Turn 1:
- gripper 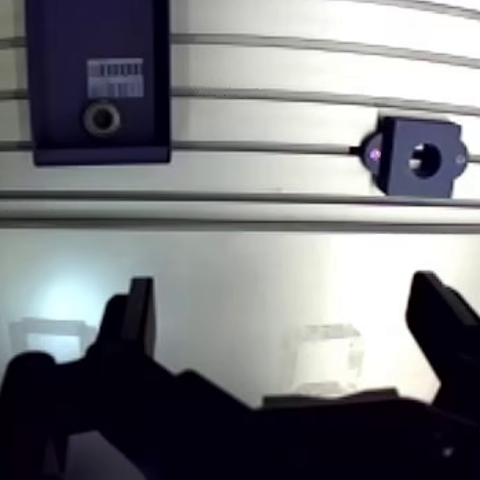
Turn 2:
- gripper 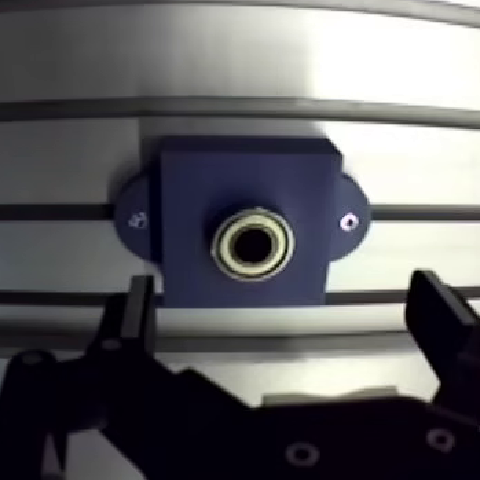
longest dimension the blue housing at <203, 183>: Roughly 12 centimeters.
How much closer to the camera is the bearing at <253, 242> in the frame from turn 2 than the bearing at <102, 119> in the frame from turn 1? 25 centimeters.
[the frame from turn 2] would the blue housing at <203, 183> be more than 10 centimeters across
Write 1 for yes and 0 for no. 0
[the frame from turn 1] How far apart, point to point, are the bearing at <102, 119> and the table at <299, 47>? Roughly 19 centimeters.
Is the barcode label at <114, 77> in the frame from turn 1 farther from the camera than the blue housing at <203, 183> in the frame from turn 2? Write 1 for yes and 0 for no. 1
